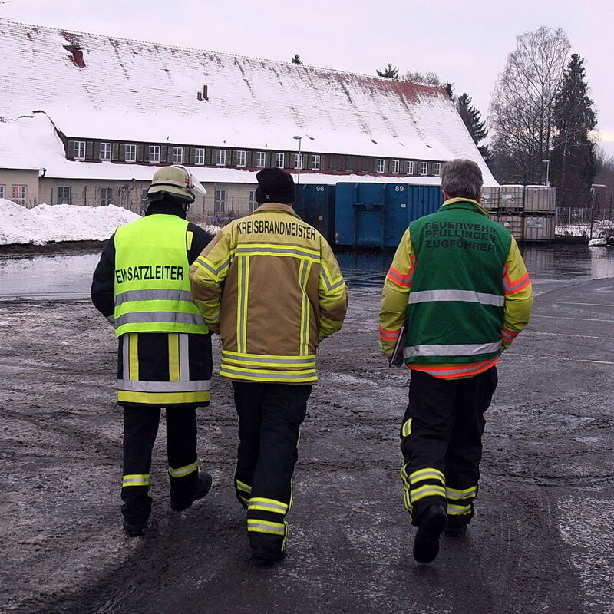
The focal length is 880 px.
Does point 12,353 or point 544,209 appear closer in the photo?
point 12,353

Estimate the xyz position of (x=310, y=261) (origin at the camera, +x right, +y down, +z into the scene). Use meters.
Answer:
(0.02, -0.24, 4.54)

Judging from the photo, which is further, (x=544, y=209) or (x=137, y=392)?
(x=544, y=209)

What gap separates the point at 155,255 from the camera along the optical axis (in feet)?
15.2

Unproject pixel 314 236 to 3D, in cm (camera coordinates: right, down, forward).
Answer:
(4, -37, 459)

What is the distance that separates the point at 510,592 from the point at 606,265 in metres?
25.0

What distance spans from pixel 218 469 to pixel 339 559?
1589 millimetres

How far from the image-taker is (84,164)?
46.5m

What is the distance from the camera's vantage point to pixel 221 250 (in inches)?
176

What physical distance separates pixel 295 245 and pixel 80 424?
2943mm

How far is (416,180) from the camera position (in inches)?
2253

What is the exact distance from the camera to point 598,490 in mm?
5371

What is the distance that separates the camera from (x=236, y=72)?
180ft

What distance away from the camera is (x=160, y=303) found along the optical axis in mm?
4613

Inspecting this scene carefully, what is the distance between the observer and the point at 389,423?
6.92 m

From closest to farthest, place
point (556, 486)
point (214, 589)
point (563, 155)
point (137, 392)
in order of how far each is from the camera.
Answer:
point (214, 589) < point (137, 392) < point (556, 486) < point (563, 155)

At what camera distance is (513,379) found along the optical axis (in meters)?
8.80

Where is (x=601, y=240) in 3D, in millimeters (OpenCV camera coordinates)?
(14332, -3233, 42781)

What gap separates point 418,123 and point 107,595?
60.0m

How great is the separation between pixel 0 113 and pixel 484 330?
45.1m

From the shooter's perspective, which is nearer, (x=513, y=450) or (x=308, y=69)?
(x=513, y=450)

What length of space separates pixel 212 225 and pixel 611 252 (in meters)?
18.5

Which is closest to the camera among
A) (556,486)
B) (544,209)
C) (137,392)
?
(137,392)
